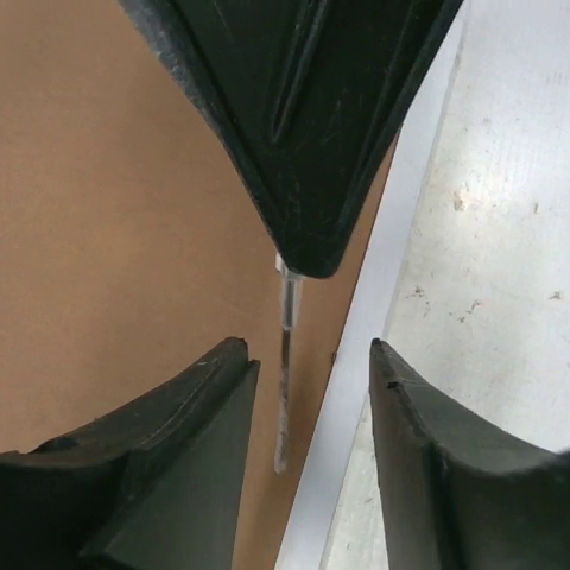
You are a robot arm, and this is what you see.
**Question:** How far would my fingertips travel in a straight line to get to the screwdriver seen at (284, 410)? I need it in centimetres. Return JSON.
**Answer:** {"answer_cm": 8.4}

